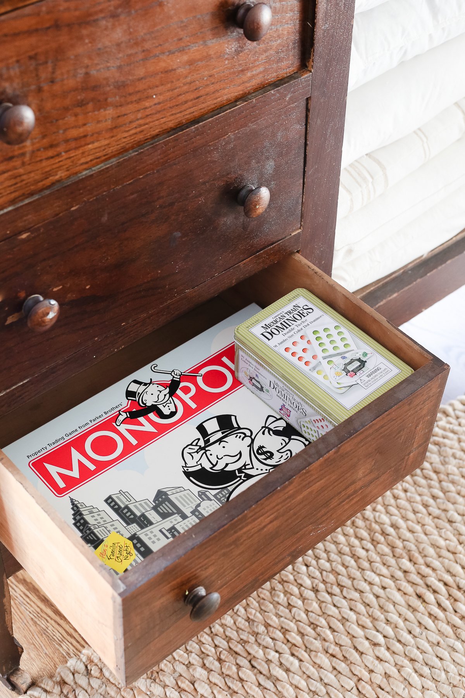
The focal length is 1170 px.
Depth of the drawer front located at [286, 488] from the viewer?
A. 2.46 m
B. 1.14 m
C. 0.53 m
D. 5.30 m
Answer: B. 1.14 m
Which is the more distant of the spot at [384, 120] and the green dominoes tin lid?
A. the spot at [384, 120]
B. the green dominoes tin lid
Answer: A. the spot at [384, 120]
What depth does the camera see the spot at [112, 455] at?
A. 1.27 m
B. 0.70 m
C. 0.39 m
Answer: A. 1.27 m
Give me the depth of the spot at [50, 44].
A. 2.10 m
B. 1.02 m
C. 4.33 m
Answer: B. 1.02 m
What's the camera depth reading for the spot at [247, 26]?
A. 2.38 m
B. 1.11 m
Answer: B. 1.11 m
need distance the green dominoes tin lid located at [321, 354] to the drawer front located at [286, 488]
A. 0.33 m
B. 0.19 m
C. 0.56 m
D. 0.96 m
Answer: B. 0.19 m
